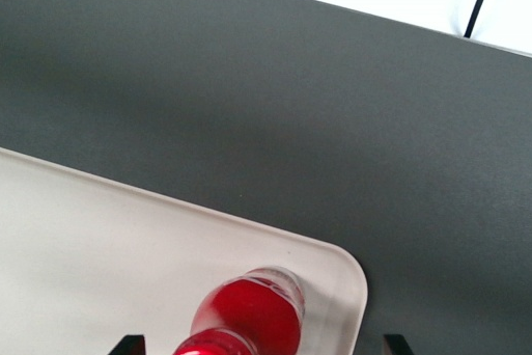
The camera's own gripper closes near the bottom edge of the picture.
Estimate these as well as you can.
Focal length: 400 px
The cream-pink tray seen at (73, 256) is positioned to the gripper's left.
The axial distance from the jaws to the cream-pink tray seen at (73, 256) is 16 centimetres.
